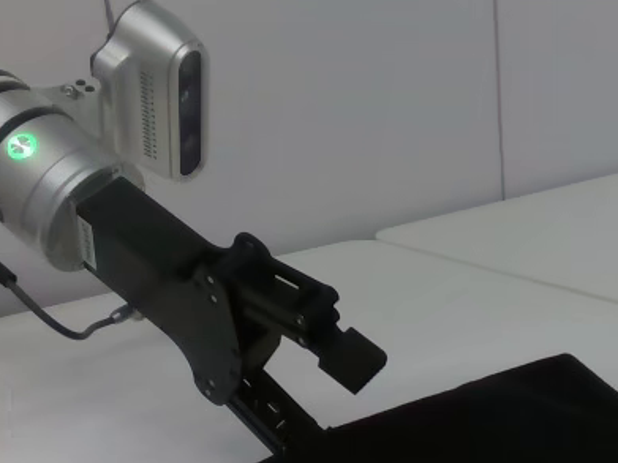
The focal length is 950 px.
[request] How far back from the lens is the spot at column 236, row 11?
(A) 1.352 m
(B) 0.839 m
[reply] B
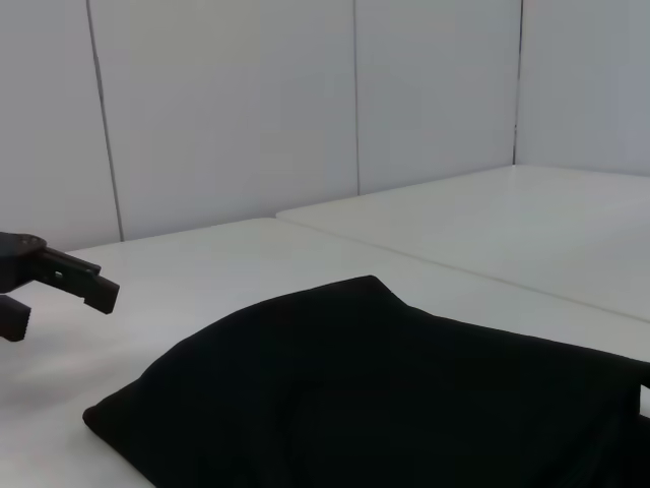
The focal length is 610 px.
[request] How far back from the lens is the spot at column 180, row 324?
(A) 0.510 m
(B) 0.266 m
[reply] A
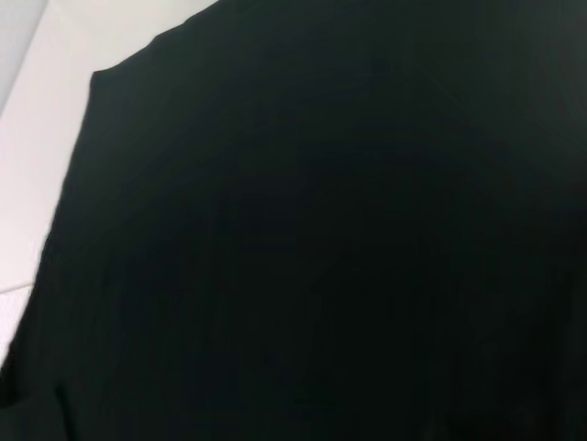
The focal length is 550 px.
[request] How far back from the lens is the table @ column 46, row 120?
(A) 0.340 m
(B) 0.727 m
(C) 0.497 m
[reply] B
